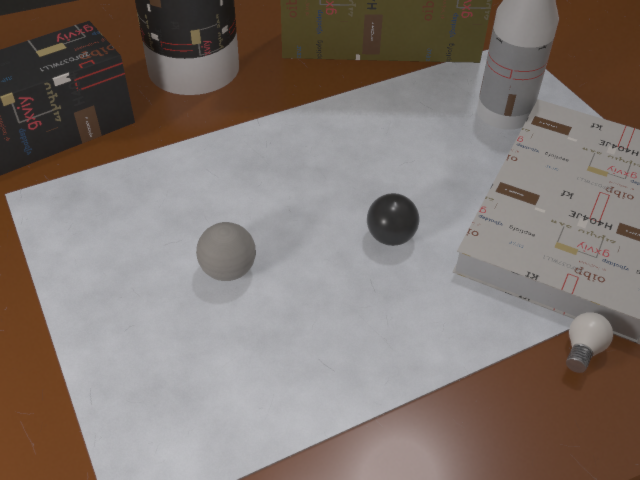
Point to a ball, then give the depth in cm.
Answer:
(393, 219), 56.2 cm

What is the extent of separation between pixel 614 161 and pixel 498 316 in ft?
0.588

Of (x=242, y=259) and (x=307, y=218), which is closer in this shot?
(x=242, y=259)

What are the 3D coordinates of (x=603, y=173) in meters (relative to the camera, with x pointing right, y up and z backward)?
(0.226, 0.053, -0.613)

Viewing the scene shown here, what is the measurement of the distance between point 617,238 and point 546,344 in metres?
0.101

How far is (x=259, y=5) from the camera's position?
823mm

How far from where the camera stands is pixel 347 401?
49.9 centimetres

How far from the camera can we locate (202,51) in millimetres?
686

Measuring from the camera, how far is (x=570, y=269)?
545 millimetres

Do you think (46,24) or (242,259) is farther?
(46,24)

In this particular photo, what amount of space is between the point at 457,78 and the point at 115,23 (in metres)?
0.356

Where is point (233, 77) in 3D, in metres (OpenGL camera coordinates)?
(-0.083, 0.155, -0.734)

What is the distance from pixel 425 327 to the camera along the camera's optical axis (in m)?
0.539

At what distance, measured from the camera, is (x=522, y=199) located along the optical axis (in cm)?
59.2

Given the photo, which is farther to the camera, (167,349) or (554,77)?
(554,77)

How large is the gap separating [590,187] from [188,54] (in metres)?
0.361

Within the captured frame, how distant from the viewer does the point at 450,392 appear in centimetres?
50.7

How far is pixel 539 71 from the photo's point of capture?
2.119ft
